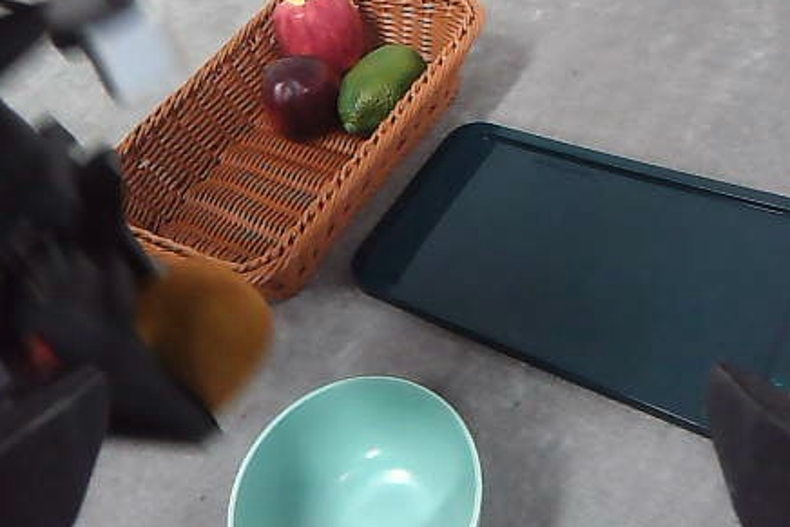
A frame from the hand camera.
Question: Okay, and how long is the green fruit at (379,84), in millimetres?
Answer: About 76 mm

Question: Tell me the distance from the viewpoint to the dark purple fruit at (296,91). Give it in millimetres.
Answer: About 590 mm

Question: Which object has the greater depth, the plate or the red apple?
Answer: The red apple

